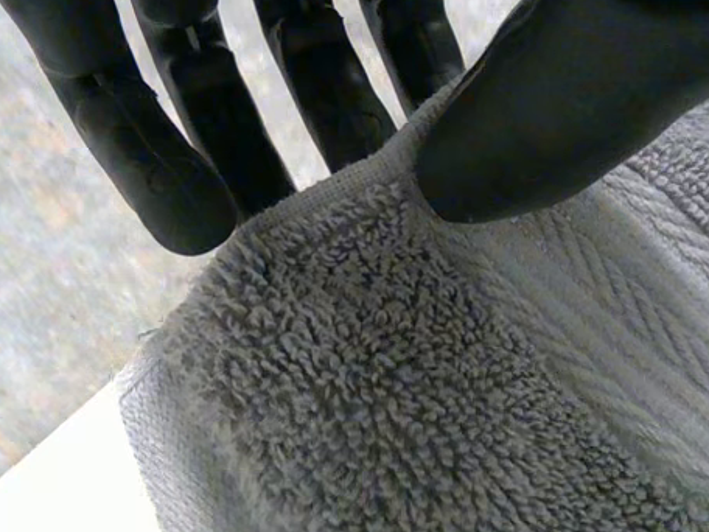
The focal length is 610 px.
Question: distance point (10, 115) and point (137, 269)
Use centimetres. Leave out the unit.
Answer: 16.5

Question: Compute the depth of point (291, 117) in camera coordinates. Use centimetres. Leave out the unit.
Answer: 60.1

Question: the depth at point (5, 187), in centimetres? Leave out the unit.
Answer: 50.8

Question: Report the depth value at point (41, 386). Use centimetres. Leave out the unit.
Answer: 54.1

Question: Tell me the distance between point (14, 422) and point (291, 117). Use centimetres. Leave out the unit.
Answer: 37.3

